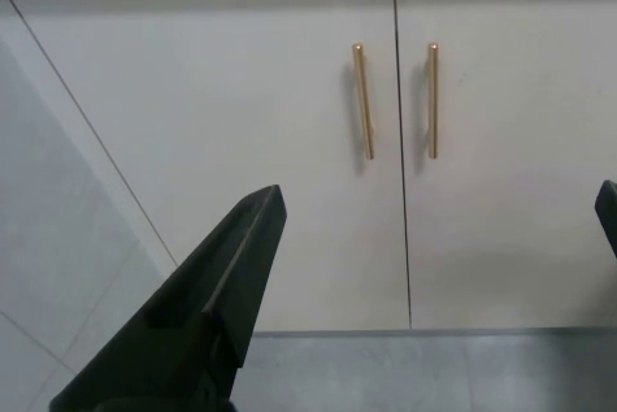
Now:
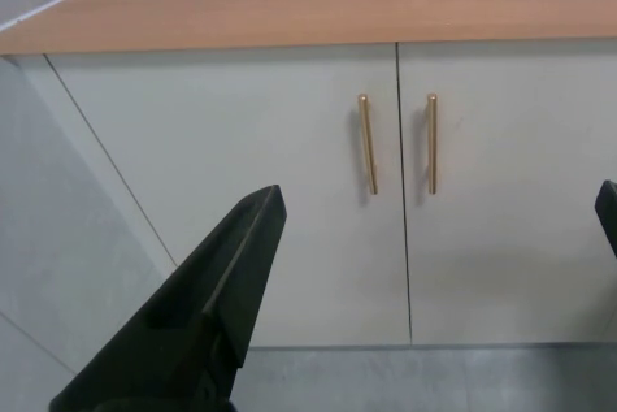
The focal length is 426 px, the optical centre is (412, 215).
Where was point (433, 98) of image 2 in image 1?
[434, 47]
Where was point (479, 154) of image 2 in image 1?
[484, 115]
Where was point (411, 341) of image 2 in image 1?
[410, 325]
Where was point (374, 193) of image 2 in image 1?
[371, 158]
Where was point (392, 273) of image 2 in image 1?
[390, 251]
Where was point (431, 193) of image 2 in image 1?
[432, 157]
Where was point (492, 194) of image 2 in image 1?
[497, 161]
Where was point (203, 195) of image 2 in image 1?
[188, 163]
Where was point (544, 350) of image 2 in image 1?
[548, 336]
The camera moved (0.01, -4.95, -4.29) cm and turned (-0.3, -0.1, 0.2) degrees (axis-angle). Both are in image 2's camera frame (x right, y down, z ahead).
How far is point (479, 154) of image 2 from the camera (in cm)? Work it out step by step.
Same point in image 1: (484, 115)
Lens distortion: small
Without the rotation = (484, 115) rotated by (0.3, 0.1, -0.2) degrees = (485, 112)
Disparity in y = 112 - 154 = -42 px
Pixels from centre = 112 - 215 = -103 px
Depth = (focal length * move down - pixels from centre * move ahead) / disparity = (426 * (-4.95) - (-103) * (-4.29)) / (-42) = (-2108.7 - 441.87) / (-42) = -2550.57 / (-42) = 60.7 cm
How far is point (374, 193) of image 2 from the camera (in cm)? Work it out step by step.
Same point in image 1: (371, 158)
Lens distortion: small
Without the rotation = (371, 158) rotated by (0.3, 0.1, -0.2) degrees = (372, 156)
Disparity in y = 156 - 193 = -37 px
Pixels from centre = 156 - 215 = -59 px
Depth = (focal length * move down - pixels from centre * move ahead) / disparity = (426 * (-4.95) - (-59) * (-4.29)) / (-37) = (-2108.7 - 253.11) / (-37) = -2361.81 / (-37) = 63.8 cm
